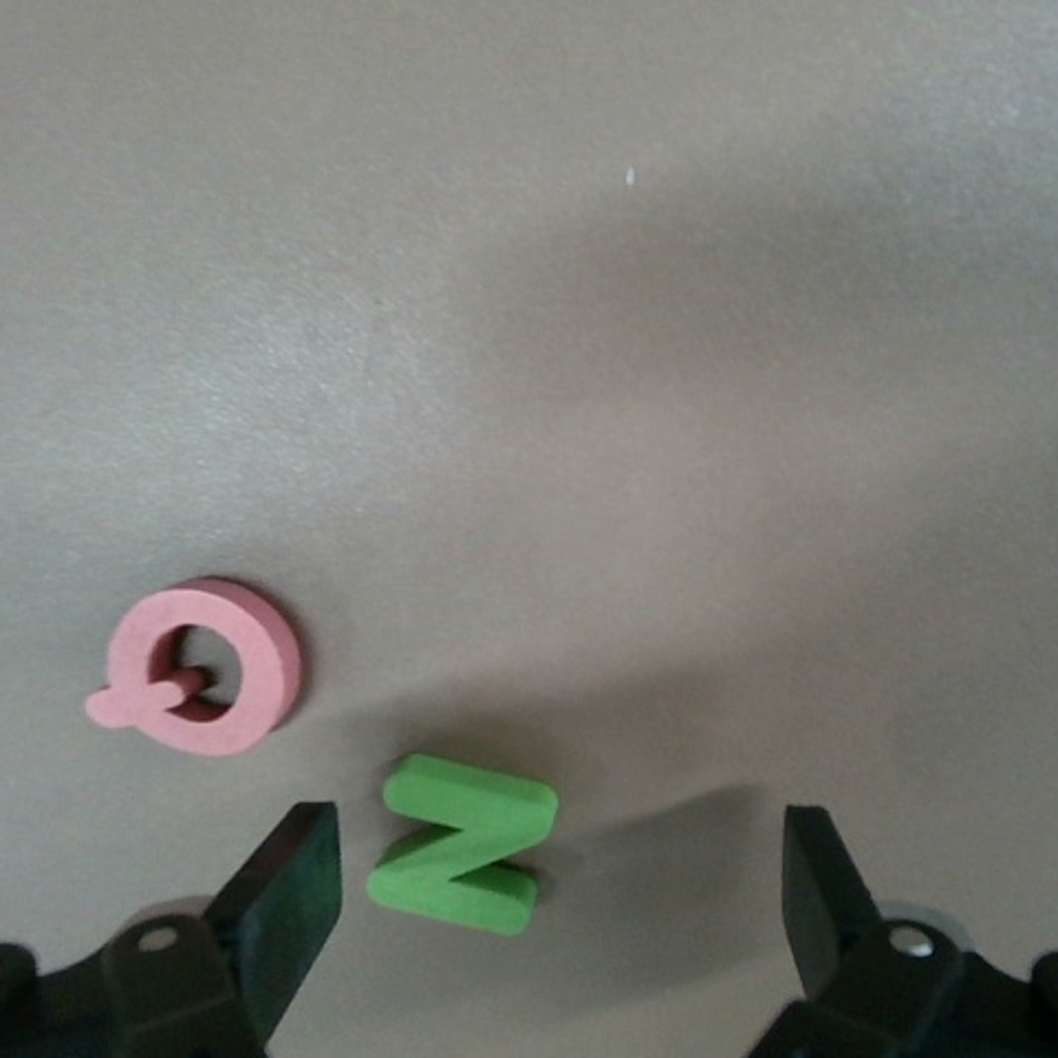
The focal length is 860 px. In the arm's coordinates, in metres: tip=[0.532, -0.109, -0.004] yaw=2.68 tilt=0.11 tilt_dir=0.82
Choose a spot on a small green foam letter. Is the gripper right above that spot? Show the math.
Small green foam letter: pixel (441, 871)
Where the gripper would land: (561, 851)
Gap right in the image ≈ -0.023 m
Gap up in the image ≈ 0.001 m
Image right, in the arm's axes = (cos(yaw), sin(yaw)) = (cos(2.68), sin(2.68)) = (-0.895, 0.445)
Image up, in the arm's axes = (-sin(yaw), cos(yaw)) = (-0.445, -0.895)
Move = gap right × image right + gap up × image up = -0.023 × (-0.895, 0.445) + 0.001 × (-0.445, -0.895) = (0.020, -0.011) m
Goal = tip + move = (0.532, -0.109) + (0.020, -0.011) = (0.552, -0.120) m
Length of the move = √(0.020² + (-0.011)²) = 0.023 m
Lined up (within 0.02 m)? 0.023 ≥ 0.02, so no
